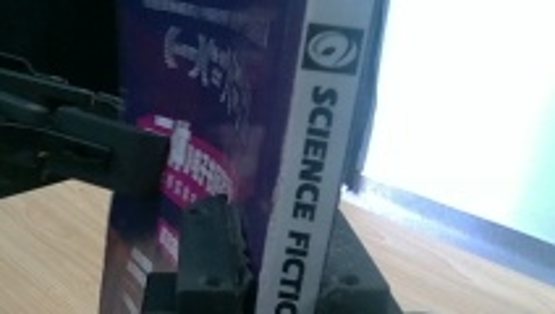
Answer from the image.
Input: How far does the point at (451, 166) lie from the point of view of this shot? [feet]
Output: 6 feet.
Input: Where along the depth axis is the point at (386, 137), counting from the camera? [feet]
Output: 7 feet.
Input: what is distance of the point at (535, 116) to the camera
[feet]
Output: 6 feet.
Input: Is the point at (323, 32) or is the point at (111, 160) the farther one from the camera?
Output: The point at (111, 160).
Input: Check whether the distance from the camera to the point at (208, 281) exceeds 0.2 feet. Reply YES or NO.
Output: YES.
